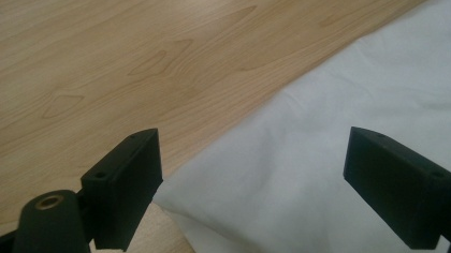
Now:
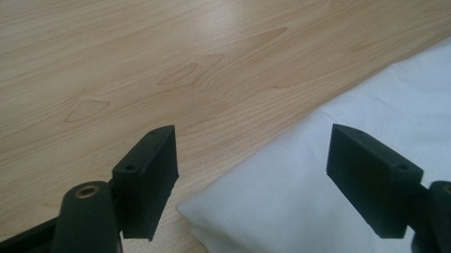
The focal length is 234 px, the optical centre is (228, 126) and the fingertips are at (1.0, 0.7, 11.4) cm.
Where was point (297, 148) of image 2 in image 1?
[256, 132]
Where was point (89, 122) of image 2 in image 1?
[66, 117]
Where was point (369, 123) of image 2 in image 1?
[330, 102]
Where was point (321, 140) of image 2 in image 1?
[280, 123]
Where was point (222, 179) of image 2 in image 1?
[189, 163]
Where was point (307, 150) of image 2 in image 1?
[266, 133]
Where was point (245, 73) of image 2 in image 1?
[213, 57]
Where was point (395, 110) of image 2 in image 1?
[357, 87]
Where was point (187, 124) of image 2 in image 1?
[158, 113]
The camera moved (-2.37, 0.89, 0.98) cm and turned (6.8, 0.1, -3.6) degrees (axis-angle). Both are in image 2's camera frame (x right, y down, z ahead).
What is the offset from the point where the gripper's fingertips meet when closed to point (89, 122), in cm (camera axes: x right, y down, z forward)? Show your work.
In image 1: (66, 117)
Lens distortion: small
Corrected for the turn = (66, 117) rotated by (-6.8, -0.1, 3.6) degrees = (65, 135)
Parallax in x = 65 − 89 = -24 px
Pixels from centre = 65 − 228 = -163 px
Depth = (focal length × move right − pixels from centre × move ahead) ÷ parallax = (234 × (-2.37) − (-163) × 0.98) ÷ (-24) = (-554.58 − (-159.74)) ÷ (-24) = -394.84 ÷ (-24) = 16.5 cm
Right of the camera = (x − centre x) × depth ÷ focal length = (89 − 228) × 16.5 ÷ 234 = -9.8 cm
Down from the camera = (y − centre y) × depth ÷ focal length = (122 − 126) × 16.5 ÷ 234 = -0.3 cm
From the fingertips = (right, down, depth) − fingertips = (-9.8, -0.3, 16.5) − (1.0, 0.7, 11.4) = (-10.8, -1.0, 5.1) cm
Between the fingers? no
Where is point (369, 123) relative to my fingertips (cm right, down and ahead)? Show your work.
In image 1: (330, 102)
Lens distortion: small
Corrected for the turn = (330, 102) rotated by (-6.8, -0.1, 3.6) degrees = (330, 136)
Parallax in x = 330 − 369 = -39 px
Pixels from centre = 330 − 228 = 102 px
Depth = (focal length × move right − pixels from centre × move ahead) ÷ parallax = (234 × (-2.37) − 102 × 0.98) ÷ (-39) = (-554.58 − 99.96) ÷ (-39) = -654.54 ÷ (-39) = 16.8 cm
Right of the camera ≈ 10.3 cm
Down from the camera ≈ -0.2 cm
From the fingertips = (right, down, depth) − fingertips = (10.3, -0.2, 16.8) − (1.0, 0.7, 11.4) = (9.3, -0.9, 5.4) cm
Between the fingers? no
